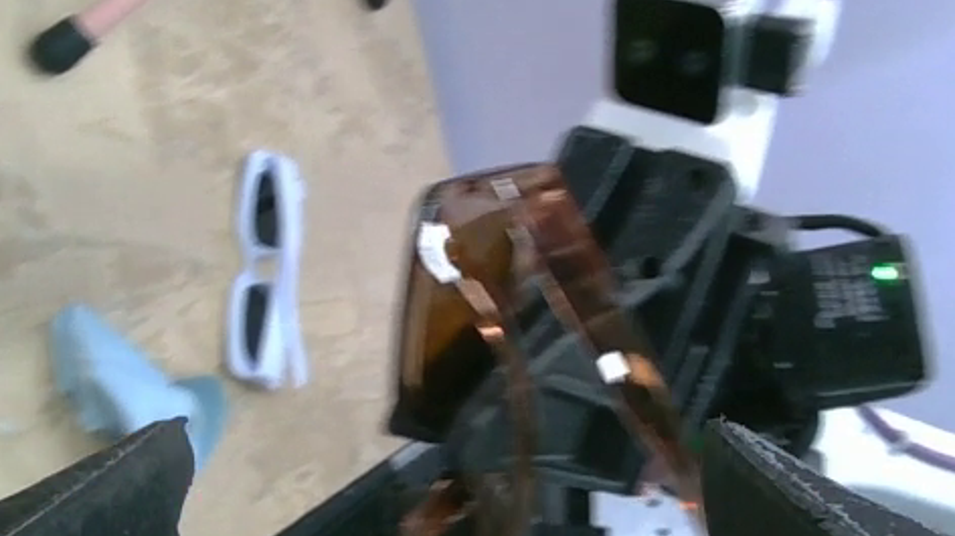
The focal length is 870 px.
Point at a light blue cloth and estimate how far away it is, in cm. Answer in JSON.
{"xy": [122, 393], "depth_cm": 37.2}
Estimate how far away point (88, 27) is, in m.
0.399
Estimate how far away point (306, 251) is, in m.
0.580
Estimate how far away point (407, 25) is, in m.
0.797
